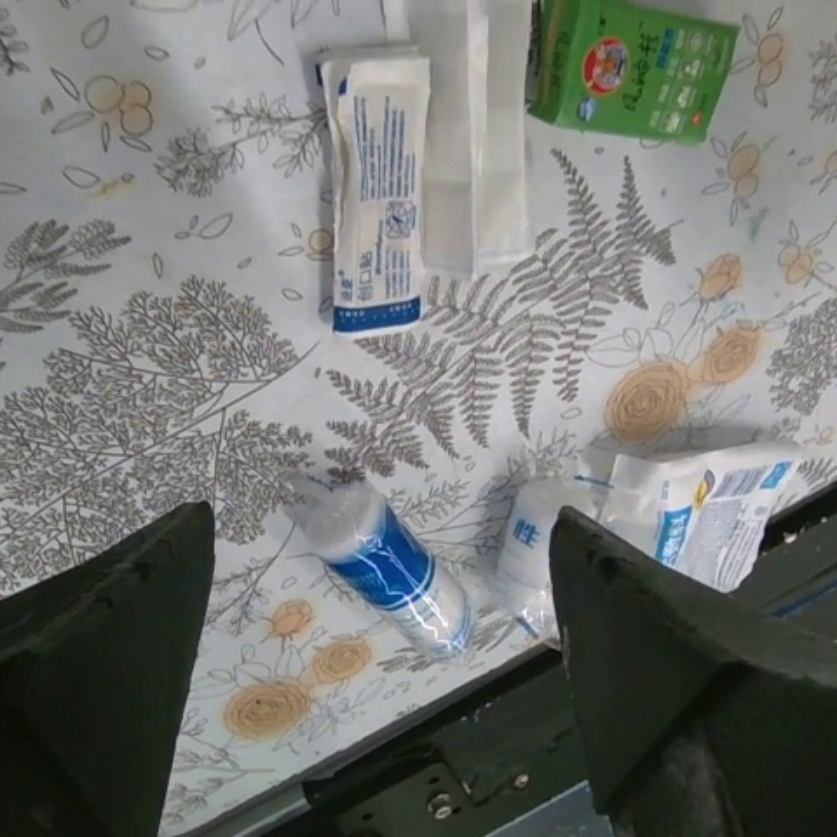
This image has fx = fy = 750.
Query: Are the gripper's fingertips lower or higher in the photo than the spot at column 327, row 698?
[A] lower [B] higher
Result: [B]
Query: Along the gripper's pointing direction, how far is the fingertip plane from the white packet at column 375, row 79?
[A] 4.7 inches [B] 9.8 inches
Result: [A]
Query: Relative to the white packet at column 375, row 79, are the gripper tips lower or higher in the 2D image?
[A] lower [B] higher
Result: [A]
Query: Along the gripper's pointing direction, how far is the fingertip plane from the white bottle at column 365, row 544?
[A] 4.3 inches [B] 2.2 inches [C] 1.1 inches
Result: [B]
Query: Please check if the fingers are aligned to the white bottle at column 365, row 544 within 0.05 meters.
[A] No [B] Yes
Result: [A]
